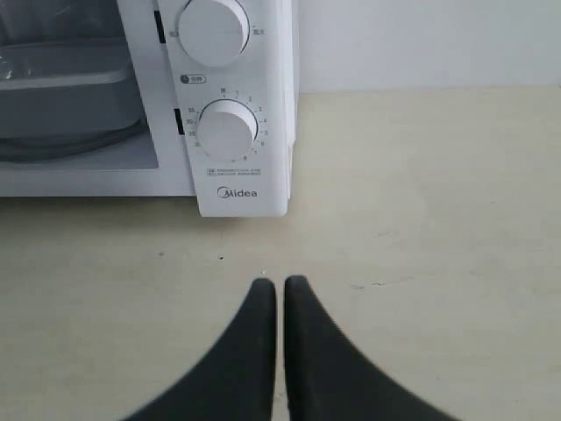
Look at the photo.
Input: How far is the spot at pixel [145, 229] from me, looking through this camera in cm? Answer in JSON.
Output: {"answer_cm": 41.5}
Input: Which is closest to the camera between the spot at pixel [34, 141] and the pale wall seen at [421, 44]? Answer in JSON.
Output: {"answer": "spot at pixel [34, 141]"}
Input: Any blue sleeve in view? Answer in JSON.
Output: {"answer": false}
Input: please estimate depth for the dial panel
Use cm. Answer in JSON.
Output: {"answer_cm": 36.3}
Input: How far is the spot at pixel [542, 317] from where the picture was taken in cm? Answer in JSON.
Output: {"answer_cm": 31.1}
